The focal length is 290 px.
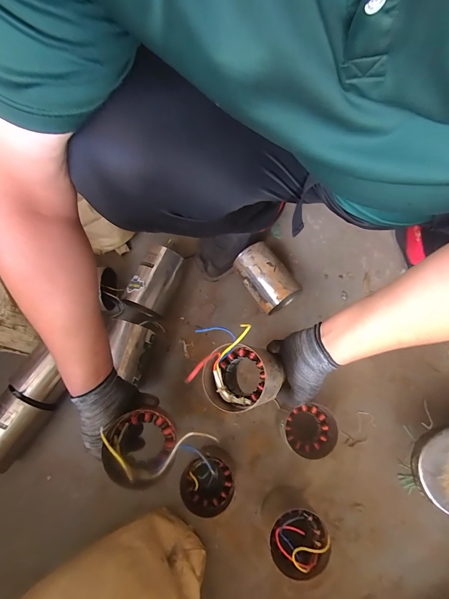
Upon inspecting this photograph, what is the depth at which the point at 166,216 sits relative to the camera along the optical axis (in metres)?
0.301

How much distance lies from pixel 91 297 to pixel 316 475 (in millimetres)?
517

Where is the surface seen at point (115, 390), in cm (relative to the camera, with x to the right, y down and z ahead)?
(-16.2, 13.9, 43.1)

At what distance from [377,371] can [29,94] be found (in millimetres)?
684

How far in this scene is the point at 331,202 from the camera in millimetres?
399

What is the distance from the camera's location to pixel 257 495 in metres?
0.529

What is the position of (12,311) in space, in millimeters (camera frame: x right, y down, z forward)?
(-351, 23, 497)

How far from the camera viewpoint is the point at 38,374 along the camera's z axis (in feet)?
1.789

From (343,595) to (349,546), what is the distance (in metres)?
0.075

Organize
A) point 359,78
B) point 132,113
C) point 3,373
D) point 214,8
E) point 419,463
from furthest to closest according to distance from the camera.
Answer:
point 3,373 > point 419,463 > point 132,113 > point 359,78 > point 214,8

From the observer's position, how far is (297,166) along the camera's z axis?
36.5cm

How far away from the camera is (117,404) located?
1.410ft

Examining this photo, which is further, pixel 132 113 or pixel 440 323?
pixel 440 323

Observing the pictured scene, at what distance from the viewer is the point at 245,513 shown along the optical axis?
0.518 m

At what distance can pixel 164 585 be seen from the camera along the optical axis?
387mm

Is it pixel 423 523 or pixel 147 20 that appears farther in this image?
pixel 423 523

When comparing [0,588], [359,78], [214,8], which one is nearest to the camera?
[214,8]

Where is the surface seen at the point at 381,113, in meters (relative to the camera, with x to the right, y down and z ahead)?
(0.122, -0.142, 0.232)

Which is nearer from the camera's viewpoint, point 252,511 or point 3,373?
point 252,511

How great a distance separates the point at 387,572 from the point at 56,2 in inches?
32.80

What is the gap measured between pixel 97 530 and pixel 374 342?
1.920ft

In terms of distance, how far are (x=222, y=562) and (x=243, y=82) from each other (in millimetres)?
692

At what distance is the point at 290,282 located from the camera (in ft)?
1.890
